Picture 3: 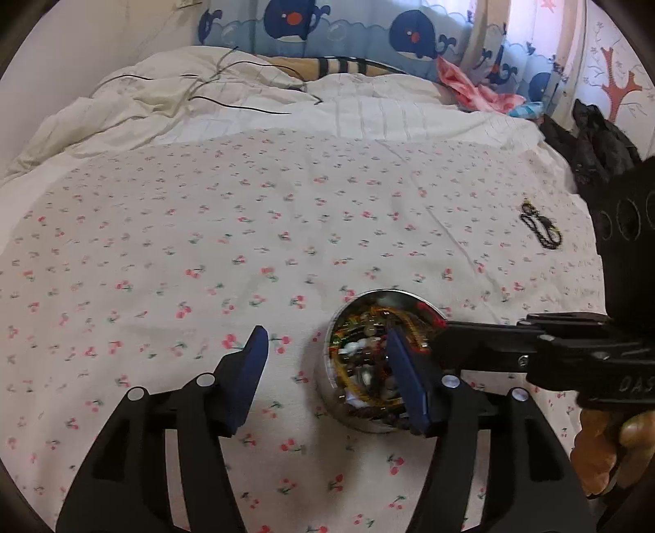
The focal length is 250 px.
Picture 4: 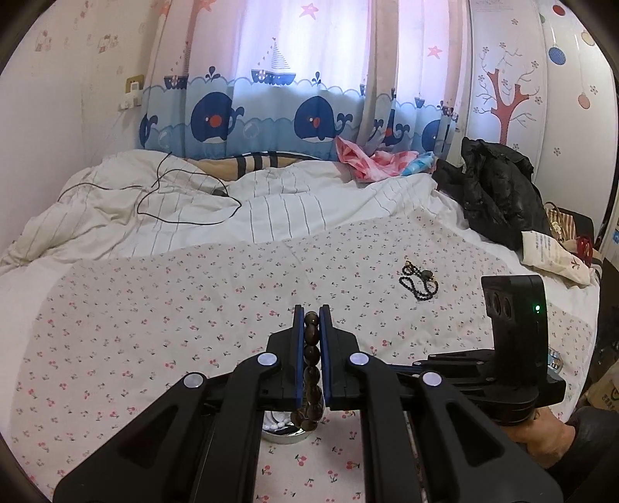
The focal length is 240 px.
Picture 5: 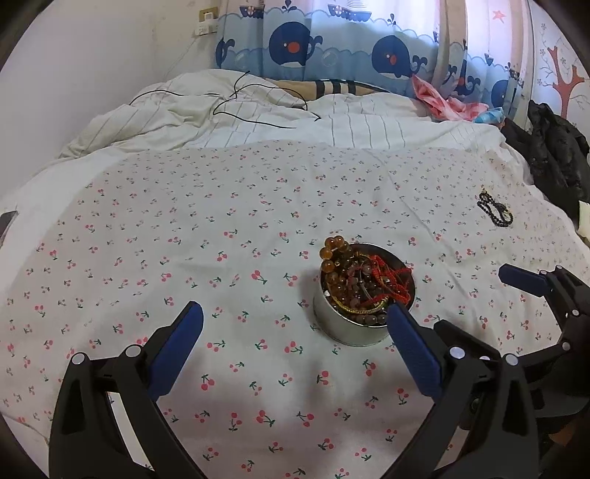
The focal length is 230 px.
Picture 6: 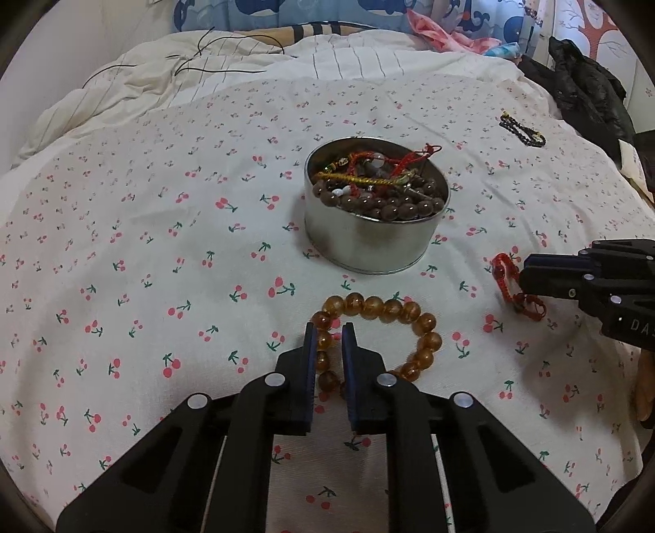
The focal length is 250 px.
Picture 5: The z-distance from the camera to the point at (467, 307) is 8 inches.
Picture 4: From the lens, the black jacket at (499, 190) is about 27 inches away.
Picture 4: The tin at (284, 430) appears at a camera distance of 9 inches.
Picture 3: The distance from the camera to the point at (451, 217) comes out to 12 inches.
